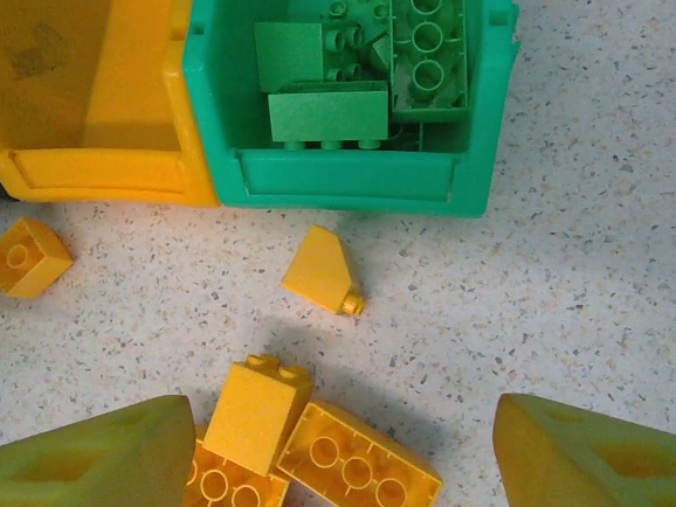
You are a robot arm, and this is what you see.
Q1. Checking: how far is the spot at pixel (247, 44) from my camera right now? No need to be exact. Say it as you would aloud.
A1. twenty-one centimetres

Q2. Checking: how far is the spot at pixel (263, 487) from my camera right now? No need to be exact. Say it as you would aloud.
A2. twenty centimetres

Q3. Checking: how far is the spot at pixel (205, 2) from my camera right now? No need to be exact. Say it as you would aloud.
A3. eighteen centimetres

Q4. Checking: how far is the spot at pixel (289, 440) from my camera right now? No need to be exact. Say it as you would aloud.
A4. twenty centimetres

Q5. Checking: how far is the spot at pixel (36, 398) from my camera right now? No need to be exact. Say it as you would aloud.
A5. twenty-five centimetres

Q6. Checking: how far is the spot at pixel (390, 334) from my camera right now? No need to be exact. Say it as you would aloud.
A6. twenty-two centimetres

